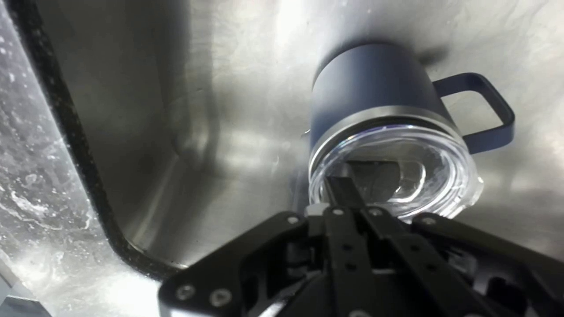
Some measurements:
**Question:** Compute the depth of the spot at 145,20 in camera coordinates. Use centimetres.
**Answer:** 19.7 cm

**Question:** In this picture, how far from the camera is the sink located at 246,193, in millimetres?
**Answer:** 292 mm

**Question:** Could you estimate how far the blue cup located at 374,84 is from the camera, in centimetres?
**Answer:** 19.3 cm

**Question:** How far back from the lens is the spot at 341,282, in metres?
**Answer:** 0.080 m

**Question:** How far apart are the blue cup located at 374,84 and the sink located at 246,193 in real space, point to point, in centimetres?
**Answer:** 15.2 cm

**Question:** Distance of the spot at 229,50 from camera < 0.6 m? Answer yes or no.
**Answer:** yes

